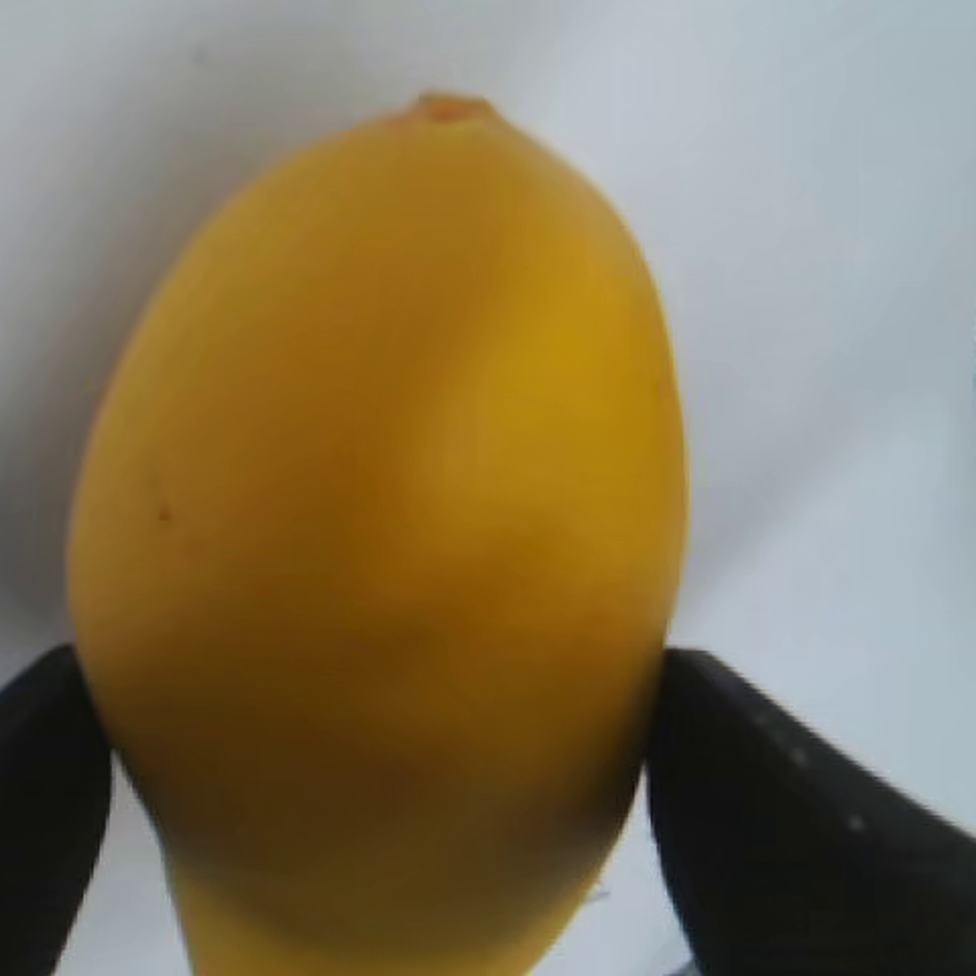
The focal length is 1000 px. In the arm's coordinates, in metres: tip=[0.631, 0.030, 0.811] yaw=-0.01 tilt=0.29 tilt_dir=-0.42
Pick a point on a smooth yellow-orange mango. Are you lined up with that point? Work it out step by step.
Smooth yellow-orange mango: pixel (379, 539)
Where the gripper would land: (315, 592)
Gap right in the image ≈ -0.006 m (measured parallel to the ground, though from here the point appears right of the landing spot)
Gap up in the image ≈ 0.043 m
Image right, in the arm's axes = (cos(yaw), sin(yaw)) = (cos(-0.01), sin(-0.01)) = (1.000, -0.010)
Image up, in the arm's axes = (-sin(yaw), cos(yaw)) = (0.010, 1.000)
Move = gap right · image right + gap up · image up = -0.006 · (1.000, -0.010) + 0.043 · (0.010, 1.000) = (-0.006, 0.043) m
Goal = tip + move = (0.631, 0.030) + (-0.006, 0.043) = (0.625, 0.073) m
Length of the move = √((-0.006)² + 0.043²) = 0.043 m
Lined up (within 0.02 m)? 0.043 ≥ 0.02, so no
